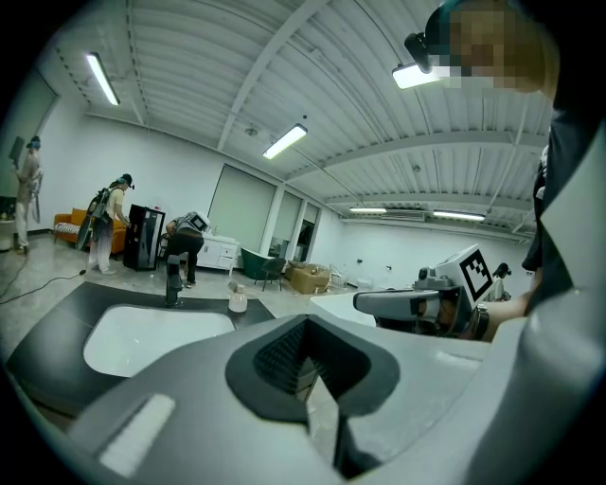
<question>Which is nearer to the camera, would you say: pixel (x=365, y=248) or pixel (x=253, y=166)?
[1] pixel (x=253, y=166)
[2] pixel (x=365, y=248)</question>
<answer>1</answer>
<question>Tell me which of pixel (x=212, y=188) and pixel (x=186, y=320) is more distant from the lens.
[1] pixel (x=186, y=320)
[2] pixel (x=212, y=188)</question>
<answer>2</answer>
<question>I need the actual distance from pixel (x=212, y=188) to pixel (x=389, y=247), not the on-screen one.
[1] 5.2 metres
[2] 2.7 metres</question>
<answer>1</answer>
<question>How much distance separates the camera from pixel (x=389, y=247)?
[1] 0.6 metres
[2] 2.1 metres
[3] 4.1 metres
[4] 1.1 metres</question>
<answer>3</answer>
<question>Pixel (x=372, y=296) from pixel (x=253, y=166), distance?
[1] 1.9 metres
[2] 3.8 metres</question>
<answer>2</answer>
<question>Quick one: depth of pixel (x=318, y=275)?
[1] 10.4 metres
[2] 18.4 metres
[3] 3.3 metres
[4] 5.9 metres</question>
<answer>3</answer>
<question>Measure pixel (x=318, y=275) to pixel (x=186, y=320), straight line.
[1] 31.2 metres
[2] 14.4 metres
[3] 3.1 metres
[4] 6.7 metres</question>
<answer>3</answer>
